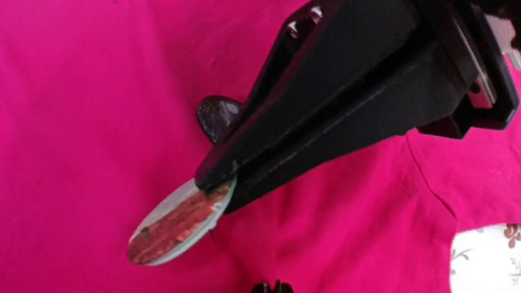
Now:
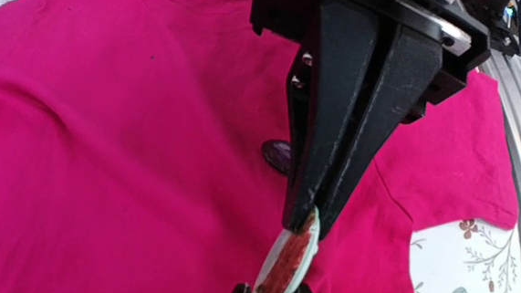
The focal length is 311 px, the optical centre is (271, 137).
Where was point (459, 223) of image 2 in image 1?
[503, 229]
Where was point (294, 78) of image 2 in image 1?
moved
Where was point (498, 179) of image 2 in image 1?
out of view
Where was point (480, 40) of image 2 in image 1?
moved
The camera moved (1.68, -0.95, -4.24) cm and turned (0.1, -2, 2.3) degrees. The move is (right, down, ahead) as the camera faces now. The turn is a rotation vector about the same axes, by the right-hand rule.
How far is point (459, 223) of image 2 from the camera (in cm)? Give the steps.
Same point in image 1: (503, 229)
Lens distortion: too large to triangulate
Depth: about 18.7 cm
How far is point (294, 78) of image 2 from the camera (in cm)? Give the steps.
Same point in image 1: it moved, so can't triangulate
Depth: about 13.8 cm
